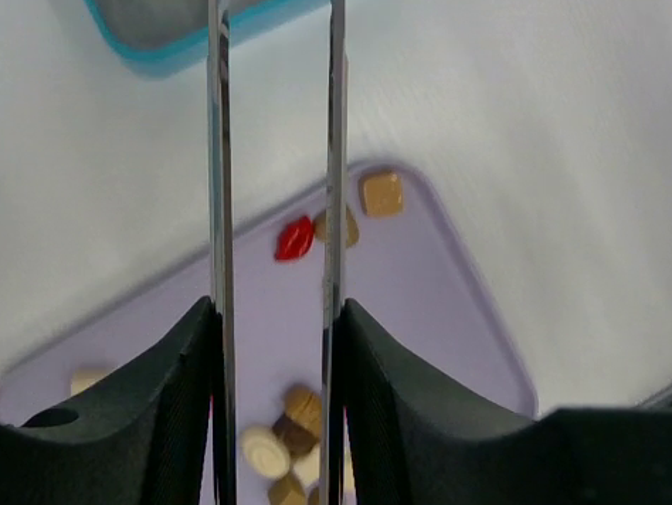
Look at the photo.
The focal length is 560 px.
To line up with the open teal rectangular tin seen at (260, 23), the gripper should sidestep left.
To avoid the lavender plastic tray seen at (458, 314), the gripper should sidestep left.
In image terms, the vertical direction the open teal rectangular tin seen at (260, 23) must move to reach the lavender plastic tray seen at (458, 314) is down.
